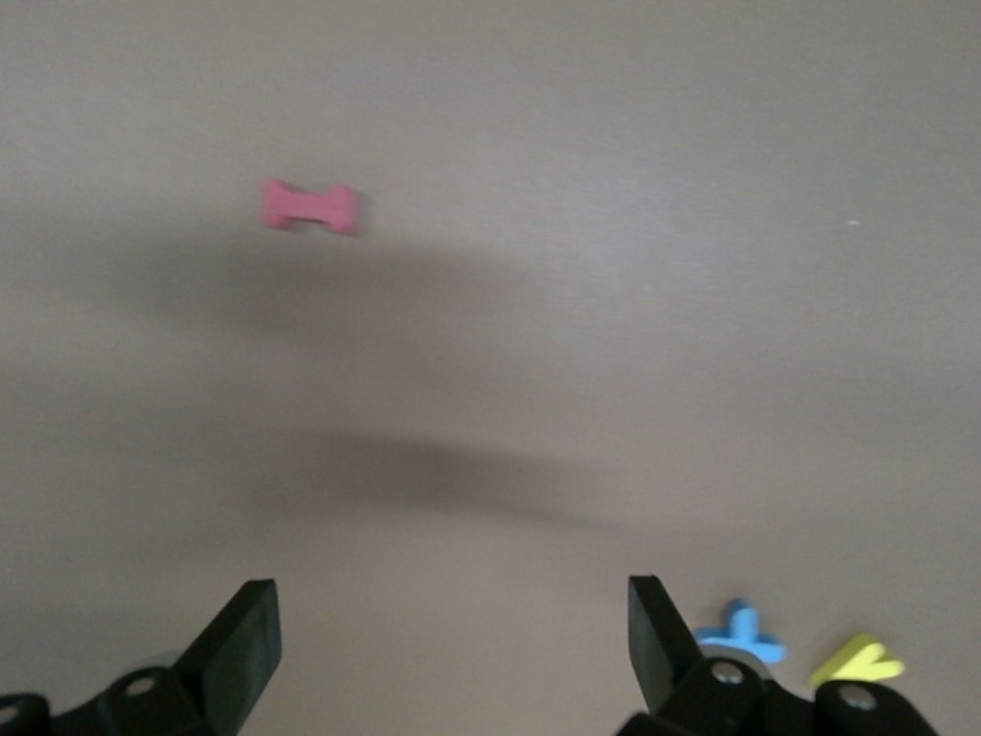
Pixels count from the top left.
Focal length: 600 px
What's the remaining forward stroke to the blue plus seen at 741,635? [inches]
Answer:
3.5 inches.
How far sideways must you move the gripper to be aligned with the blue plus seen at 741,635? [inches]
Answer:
Right 4.8 inches.
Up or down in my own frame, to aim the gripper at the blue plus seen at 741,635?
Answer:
Down.
